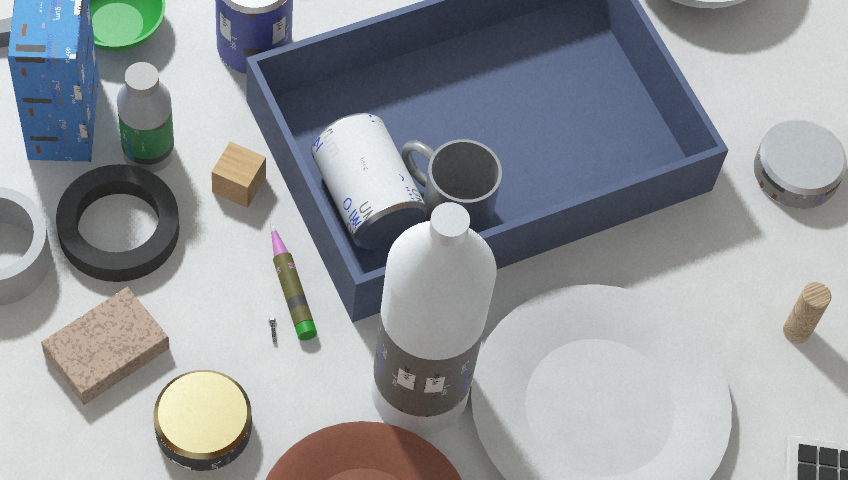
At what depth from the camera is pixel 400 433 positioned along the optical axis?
1.69m

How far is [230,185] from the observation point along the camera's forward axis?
178.0 centimetres

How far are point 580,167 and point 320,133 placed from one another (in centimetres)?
26.1

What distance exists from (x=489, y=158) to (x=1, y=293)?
458 mm

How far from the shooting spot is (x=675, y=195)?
5.982 feet

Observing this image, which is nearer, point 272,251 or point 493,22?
point 272,251

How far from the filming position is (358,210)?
5.695 feet

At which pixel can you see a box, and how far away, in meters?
[105, 345], 1.694 meters

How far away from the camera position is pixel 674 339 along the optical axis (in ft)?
5.76

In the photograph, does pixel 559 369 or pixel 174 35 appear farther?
pixel 174 35

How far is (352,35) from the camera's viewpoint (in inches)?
71.94

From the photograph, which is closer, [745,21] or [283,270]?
[283,270]

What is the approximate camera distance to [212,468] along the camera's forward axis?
5.458 ft

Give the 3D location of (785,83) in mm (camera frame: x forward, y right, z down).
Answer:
(1920, 363, -157)

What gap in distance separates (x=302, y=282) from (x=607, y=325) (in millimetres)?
285

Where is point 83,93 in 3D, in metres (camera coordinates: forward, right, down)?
(1.728, -0.308, -0.133)

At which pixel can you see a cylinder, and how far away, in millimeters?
(807, 312), 1724 millimeters

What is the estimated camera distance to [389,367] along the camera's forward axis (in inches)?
63.65

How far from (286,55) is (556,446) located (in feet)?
1.47
